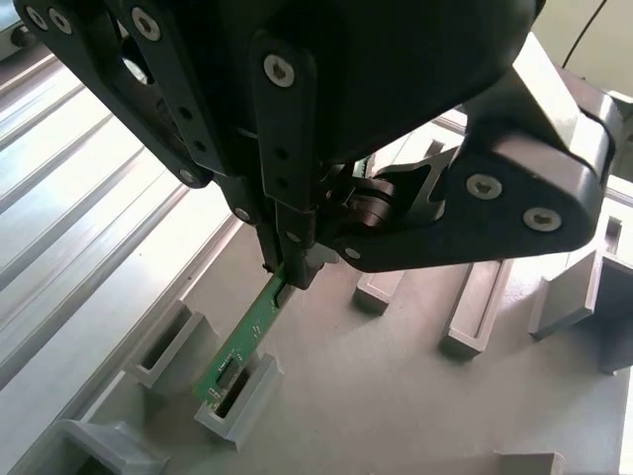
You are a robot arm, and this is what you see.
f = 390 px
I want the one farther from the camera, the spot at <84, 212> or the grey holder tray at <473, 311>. The spot at <84, 212>.
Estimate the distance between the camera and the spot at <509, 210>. 76 mm.
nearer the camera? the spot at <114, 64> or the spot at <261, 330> The spot at <114, 64>.
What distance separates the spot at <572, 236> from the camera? 75 mm.
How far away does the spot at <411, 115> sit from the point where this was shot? 71 mm.
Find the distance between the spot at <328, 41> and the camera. 65 mm.
